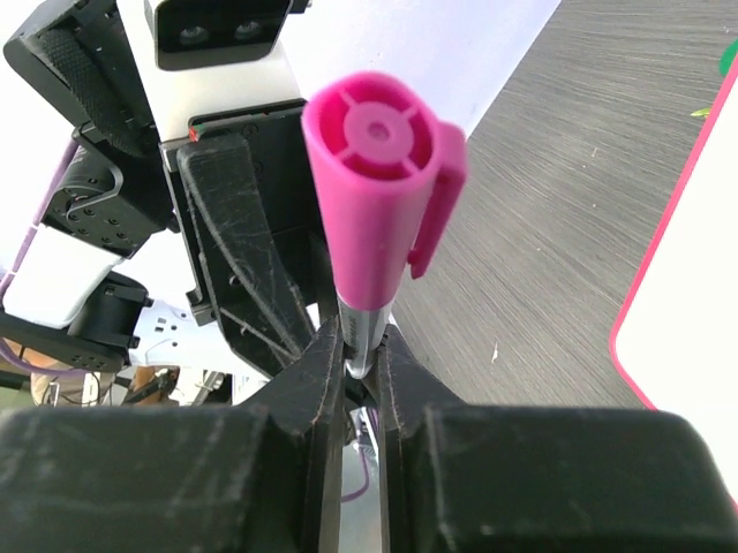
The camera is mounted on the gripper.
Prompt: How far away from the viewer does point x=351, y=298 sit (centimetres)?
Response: 8.6 cm

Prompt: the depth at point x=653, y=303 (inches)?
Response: 12.4 in

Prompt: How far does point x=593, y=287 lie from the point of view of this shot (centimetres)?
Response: 42.8 cm

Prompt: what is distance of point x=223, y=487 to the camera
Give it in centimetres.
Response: 3.3 cm

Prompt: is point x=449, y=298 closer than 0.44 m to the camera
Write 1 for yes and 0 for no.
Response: 0

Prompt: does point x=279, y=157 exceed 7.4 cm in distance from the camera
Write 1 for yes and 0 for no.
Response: 1

